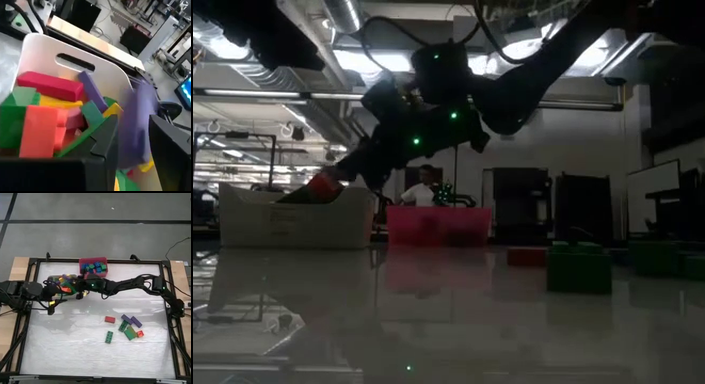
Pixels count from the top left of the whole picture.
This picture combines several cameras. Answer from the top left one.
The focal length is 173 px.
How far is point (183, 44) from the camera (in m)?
3.927
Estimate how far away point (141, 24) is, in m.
4.544
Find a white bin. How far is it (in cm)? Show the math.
Pixel: (41, 48)
Edge pixels: (21, 53), (130, 84)
Size in pixels = sqrt((130 - 21)**2 + (84 - 53)**2) = 113 px
Physical size ~ 14.0 cm
Distance = focal length * physical size / size in pixels = 173 * 14.0 / 113 = 21.4 cm
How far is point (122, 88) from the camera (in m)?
0.247
